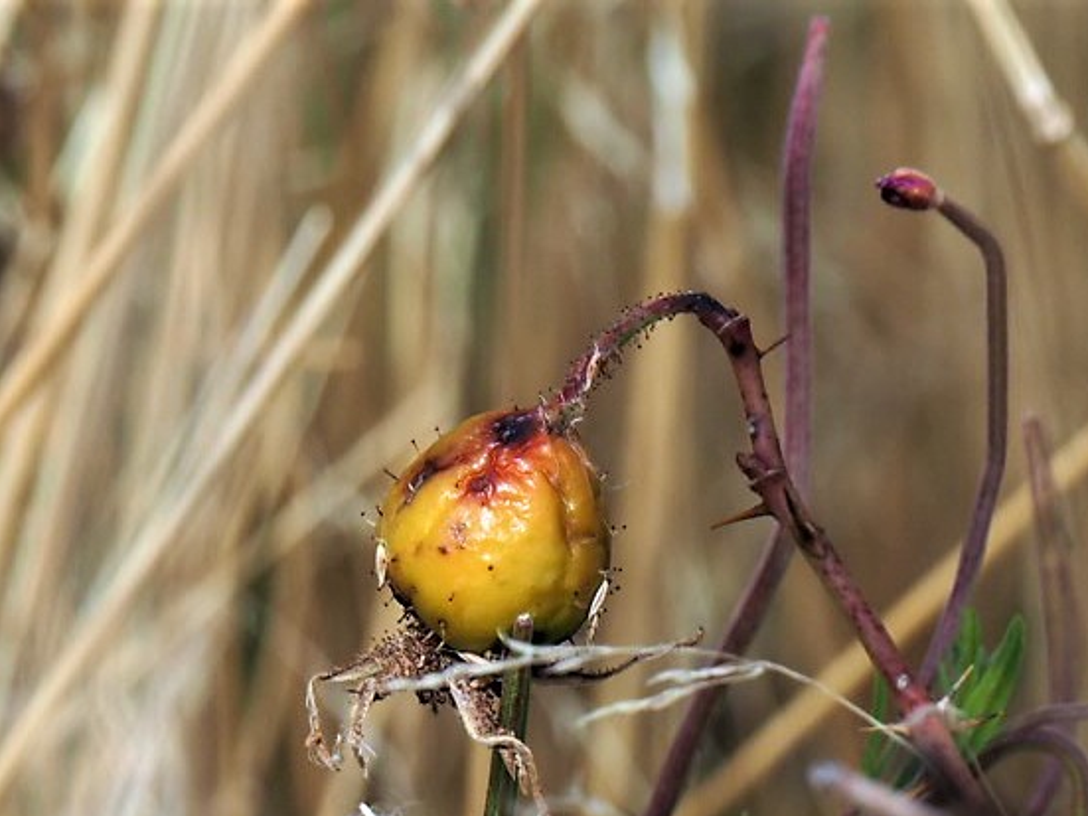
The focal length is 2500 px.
To grasp the rose hip fruit @ column 496, row 532, what opening width is needed? Use centimetres. Number only.
1.3
